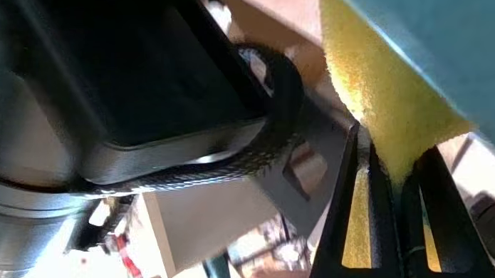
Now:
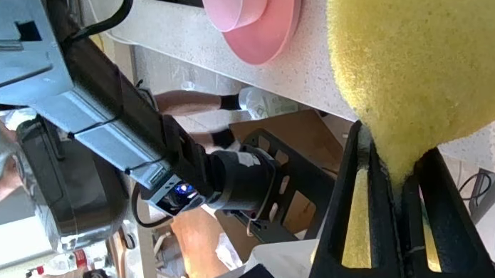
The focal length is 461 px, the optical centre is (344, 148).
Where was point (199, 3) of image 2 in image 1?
out of view
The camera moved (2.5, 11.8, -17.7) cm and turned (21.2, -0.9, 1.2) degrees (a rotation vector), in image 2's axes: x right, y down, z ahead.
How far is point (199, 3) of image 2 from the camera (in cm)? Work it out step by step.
Match in image 1: out of view, so can't triangulate
Depth by eye: about 77.1 cm
